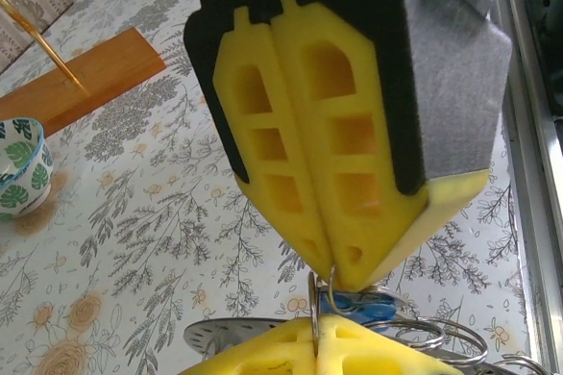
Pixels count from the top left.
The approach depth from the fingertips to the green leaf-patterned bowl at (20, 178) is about 234 millimeters.
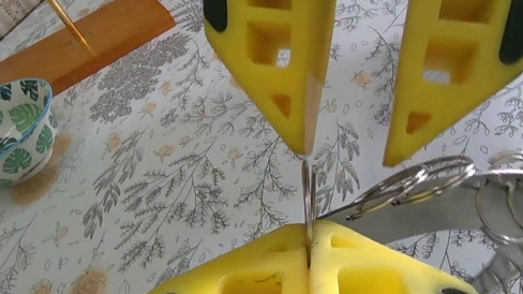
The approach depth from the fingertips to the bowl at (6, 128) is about 288 millimeters.
